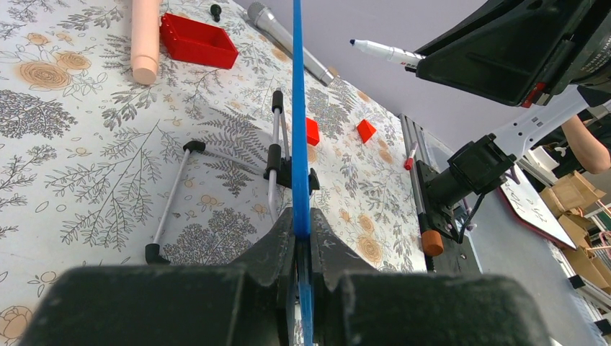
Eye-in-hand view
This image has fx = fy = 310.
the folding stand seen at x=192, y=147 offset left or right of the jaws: Left by 5 in.
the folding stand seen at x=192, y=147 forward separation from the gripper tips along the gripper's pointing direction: 7 in.
